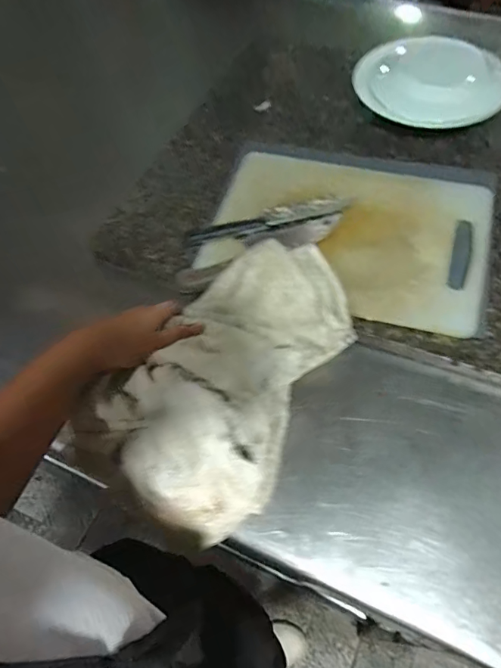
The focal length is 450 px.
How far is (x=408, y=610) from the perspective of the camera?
384 millimetres

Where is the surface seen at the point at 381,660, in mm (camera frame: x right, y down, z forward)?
(343, 853, 1053)

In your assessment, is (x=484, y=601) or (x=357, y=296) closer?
(x=484, y=601)

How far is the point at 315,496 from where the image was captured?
44.0 cm

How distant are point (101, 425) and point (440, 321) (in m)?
0.391

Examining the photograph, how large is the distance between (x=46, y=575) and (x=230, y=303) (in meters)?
0.360

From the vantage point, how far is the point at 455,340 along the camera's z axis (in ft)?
1.677

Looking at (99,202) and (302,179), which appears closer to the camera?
(302,179)

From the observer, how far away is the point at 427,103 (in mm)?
713

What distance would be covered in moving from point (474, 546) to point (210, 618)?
1.337ft

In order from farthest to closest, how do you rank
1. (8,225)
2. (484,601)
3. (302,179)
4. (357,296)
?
(8,225) → (302,179) → (357,296) → (484,601)

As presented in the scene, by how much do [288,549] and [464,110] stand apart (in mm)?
676

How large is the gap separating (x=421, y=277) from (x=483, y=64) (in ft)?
1.225

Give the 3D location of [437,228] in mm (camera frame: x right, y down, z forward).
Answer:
(241, -131, 595)

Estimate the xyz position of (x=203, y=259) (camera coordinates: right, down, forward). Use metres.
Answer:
(-0.059, -0.093, 0.609)

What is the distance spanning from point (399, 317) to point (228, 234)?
0.241m

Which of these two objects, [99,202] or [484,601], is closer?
[484,601]

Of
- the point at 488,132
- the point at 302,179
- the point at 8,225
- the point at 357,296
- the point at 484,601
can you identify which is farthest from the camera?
the point at 8,225

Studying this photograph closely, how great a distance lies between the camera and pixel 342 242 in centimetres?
58.4

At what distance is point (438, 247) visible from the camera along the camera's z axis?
0.576 meters

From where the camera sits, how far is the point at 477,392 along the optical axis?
19.14 inches

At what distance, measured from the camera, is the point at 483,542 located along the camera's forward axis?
408 mm

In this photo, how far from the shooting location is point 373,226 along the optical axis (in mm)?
602
